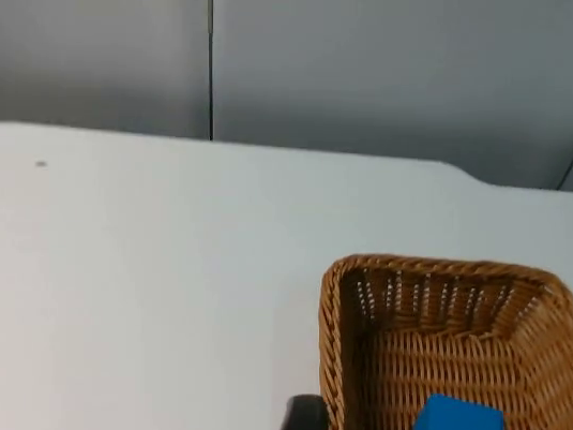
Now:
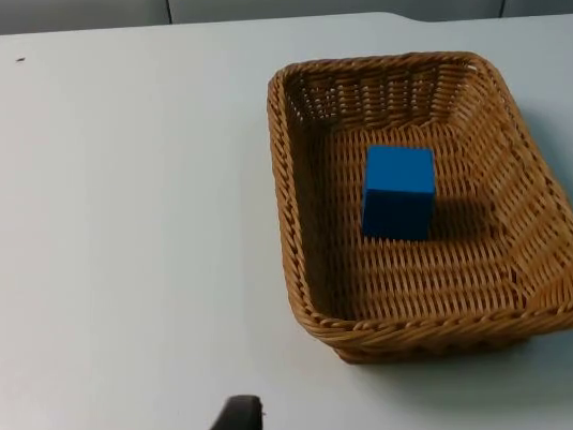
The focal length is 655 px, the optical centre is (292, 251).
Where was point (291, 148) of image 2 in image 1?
[343, 380]
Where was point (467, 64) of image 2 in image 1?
[543, 286]
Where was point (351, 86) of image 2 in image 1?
[412, 286]
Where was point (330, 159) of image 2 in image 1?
[377, 367]
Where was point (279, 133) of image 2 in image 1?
[330, 357]
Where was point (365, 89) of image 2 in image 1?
[426, 291]
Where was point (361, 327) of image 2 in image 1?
out of view
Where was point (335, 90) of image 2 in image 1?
[393, 287]
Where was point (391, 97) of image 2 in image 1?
[453, 302]
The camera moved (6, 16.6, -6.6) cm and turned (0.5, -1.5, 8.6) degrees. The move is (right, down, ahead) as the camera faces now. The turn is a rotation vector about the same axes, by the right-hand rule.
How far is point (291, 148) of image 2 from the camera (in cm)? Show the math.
Same point in image 1: (343, 380)
Lens distortion: small
Without the rotation = (343, 380) rotated by (-0.5, 1.5, -8.6) degrees = (380, 376)
Disparity in y = 376 - 148 = 228 px
Pixels from centre = 376 - 251 = 125 px
Depth = (focal length * move down - pixels from centre * move ahead) / disparity = (655 * 16.6 - 125 * (-6.6)) / 228 = (10873 - (-825)) / 228 = 11698 / 228 = 51.3 cm
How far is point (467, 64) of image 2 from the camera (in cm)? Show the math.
Same point in image 1: (543, 286)
Lens distortion: small
Without the rotation = (543, 286) rotated by (-0.5, 1.5, -8.6) degrees = (566, 252)
Disparity in y = 252 - 64 = 188 px
Pixels from centre = 252 - 251 = 1 px
Depth = (focal length * move down - pixels from centre * move ahead) / disparity = (655 * 16.6 - 1 * (-6.6)) / 188 = (10873 - (-6.6)) / 188 = 10879.6 / 188 = 57.9 cm
